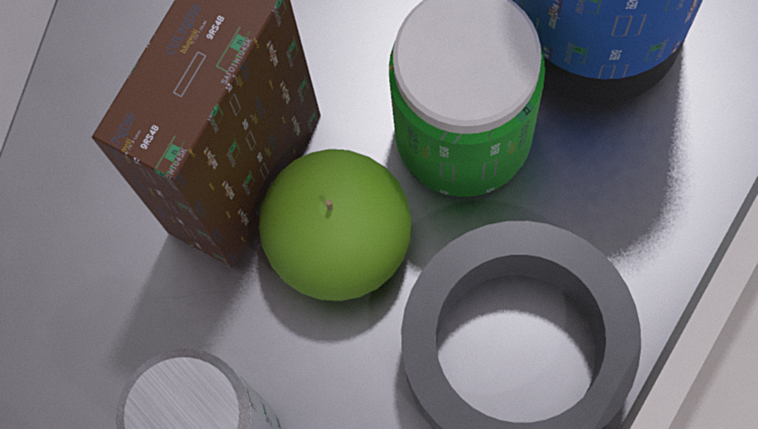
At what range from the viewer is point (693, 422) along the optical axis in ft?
2.309

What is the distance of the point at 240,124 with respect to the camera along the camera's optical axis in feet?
2.032

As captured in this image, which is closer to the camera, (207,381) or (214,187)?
(207,381)

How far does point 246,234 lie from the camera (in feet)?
2.375

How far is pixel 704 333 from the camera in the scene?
2.104 feet

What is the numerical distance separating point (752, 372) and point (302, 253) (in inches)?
8.69

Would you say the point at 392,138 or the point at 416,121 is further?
the point at 392,138

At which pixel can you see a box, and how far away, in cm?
(213, 118), 58.0 cm

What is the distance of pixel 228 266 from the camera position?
73.4 centimetres

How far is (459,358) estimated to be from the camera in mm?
718

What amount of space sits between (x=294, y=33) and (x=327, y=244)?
0.324ft

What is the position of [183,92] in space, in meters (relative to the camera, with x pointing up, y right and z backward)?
(0.047, -0.075, -0.579)

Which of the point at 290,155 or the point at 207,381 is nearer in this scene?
the point at 207,381

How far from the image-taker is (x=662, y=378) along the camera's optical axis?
0.638 metres

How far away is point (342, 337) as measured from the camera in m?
0.723

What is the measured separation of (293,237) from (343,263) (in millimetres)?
25

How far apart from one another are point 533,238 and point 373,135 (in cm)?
11.0

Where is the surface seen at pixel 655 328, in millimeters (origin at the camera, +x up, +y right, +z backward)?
(-55, 132, -718)
